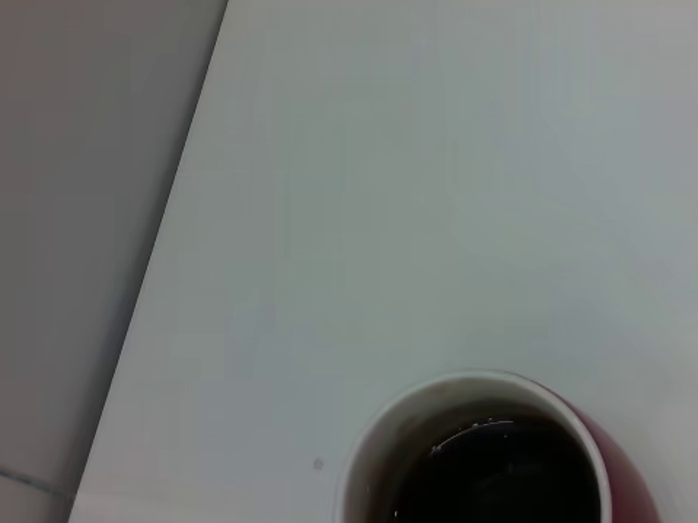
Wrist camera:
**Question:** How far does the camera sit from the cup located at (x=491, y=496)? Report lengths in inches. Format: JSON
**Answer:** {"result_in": 12.4}

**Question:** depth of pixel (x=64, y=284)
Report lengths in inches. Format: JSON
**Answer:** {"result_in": 16.1}

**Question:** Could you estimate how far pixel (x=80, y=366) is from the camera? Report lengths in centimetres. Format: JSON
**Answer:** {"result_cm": 42.1}

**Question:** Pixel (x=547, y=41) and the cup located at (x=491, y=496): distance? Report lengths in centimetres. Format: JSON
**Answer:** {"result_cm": 21.5}

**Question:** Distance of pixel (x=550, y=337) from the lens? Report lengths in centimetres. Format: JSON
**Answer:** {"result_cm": 35.5}

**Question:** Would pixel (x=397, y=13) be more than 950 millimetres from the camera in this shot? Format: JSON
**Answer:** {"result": false}

